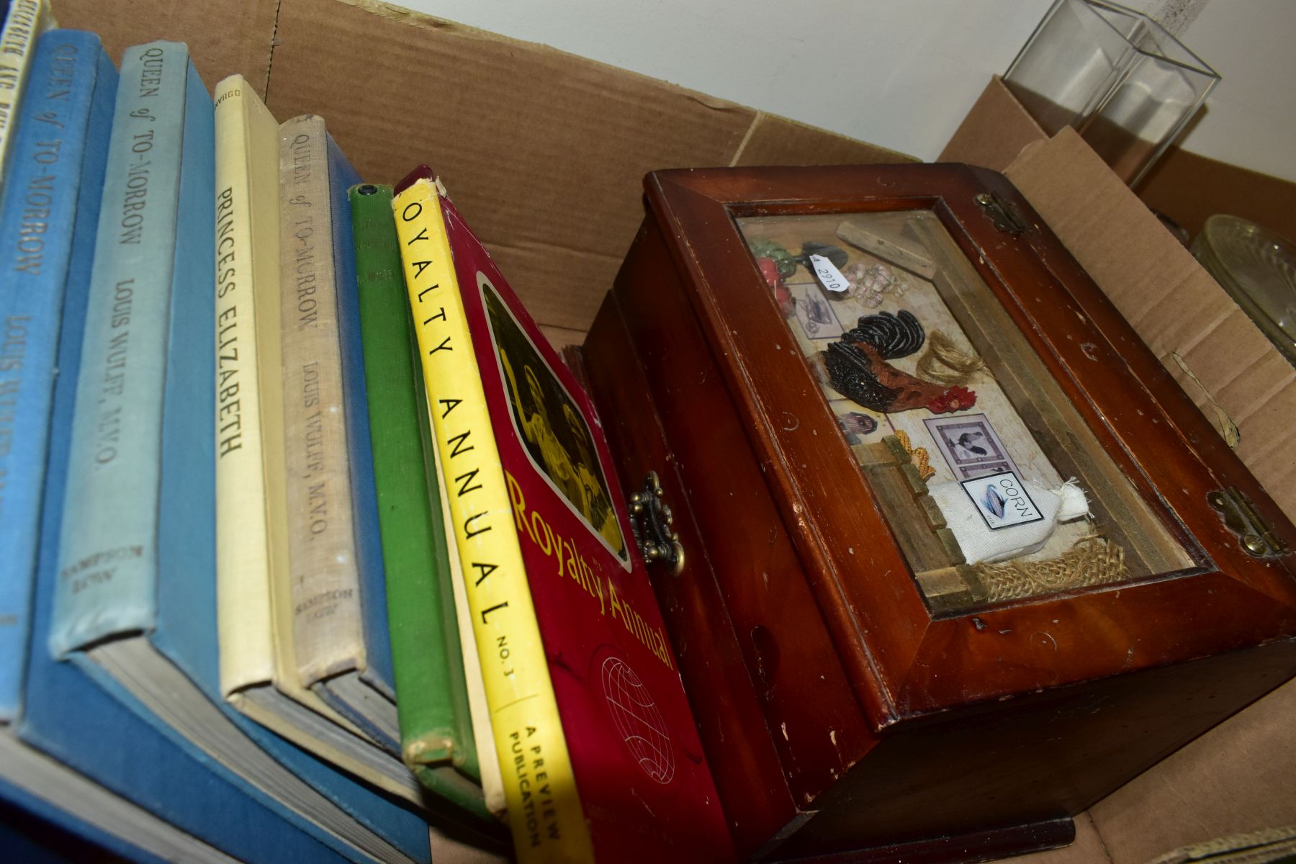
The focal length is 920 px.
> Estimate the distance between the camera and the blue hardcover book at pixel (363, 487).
About 32.5 centimeters
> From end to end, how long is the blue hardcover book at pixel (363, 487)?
About 21.2 centimeters
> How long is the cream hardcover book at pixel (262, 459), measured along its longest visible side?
About 22.2 centimeters
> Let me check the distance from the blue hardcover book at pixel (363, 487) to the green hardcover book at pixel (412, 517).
About 2.0 centimeters
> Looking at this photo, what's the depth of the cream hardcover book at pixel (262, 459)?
About 29.7 centimeters
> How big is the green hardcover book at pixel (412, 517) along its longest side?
About 21.5 centimeters
